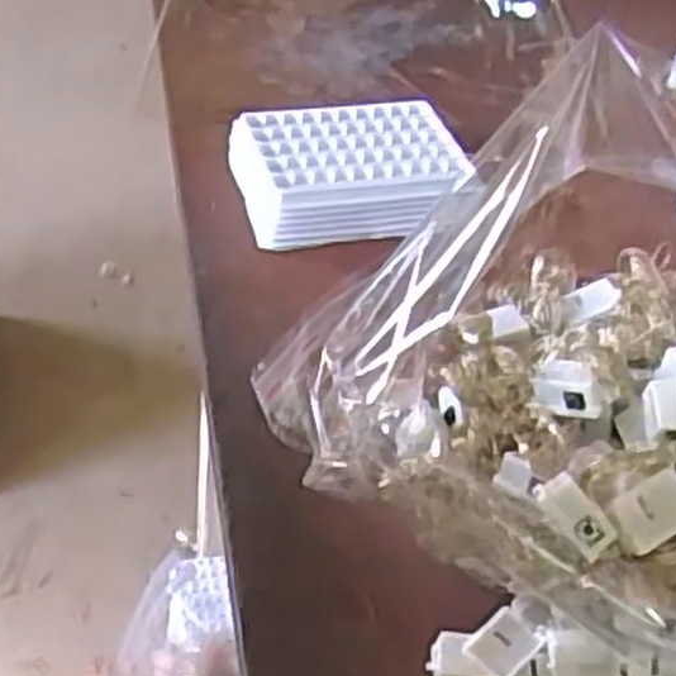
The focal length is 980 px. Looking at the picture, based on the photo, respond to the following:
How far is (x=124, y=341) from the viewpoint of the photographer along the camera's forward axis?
1.57m

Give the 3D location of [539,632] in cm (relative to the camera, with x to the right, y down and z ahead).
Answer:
(7.5, 10.9, 37.7)

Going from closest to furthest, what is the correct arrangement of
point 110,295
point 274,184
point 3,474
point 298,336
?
point 298,336
point 274,184
point 3,474
point 110,295

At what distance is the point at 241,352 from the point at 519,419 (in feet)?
0.52

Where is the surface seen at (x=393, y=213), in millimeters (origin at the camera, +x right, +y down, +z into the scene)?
(31, -71, 554)

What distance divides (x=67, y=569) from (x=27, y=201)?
916 millimetres

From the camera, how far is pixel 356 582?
404mm

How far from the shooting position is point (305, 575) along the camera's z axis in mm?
409

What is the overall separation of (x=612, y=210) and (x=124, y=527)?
2.637ft

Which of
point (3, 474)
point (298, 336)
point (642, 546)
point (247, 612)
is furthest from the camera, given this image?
point (3, 474)

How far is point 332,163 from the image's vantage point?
1.874ft

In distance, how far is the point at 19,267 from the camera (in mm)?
1655

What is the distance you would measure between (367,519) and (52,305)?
4.265 feet

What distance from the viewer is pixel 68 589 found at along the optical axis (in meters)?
1.19

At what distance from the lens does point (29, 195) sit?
1907 millimetres

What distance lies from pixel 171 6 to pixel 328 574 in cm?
52.3

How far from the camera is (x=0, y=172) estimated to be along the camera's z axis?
1.94 meters

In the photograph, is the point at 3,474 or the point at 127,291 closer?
the point at 3,474

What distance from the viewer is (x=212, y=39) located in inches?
29.25

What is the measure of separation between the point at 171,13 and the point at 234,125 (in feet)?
0.73

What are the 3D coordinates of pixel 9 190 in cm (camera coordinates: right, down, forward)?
(-64.8, -29.1, 190.5)

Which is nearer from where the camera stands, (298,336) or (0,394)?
(298,336)

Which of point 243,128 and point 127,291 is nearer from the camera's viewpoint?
point 243,128
